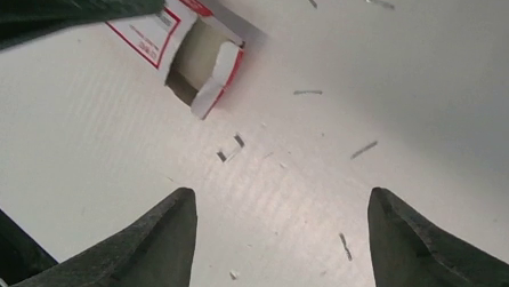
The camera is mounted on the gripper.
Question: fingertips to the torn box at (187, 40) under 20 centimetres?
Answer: Yes.

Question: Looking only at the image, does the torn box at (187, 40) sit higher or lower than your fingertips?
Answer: Higher.

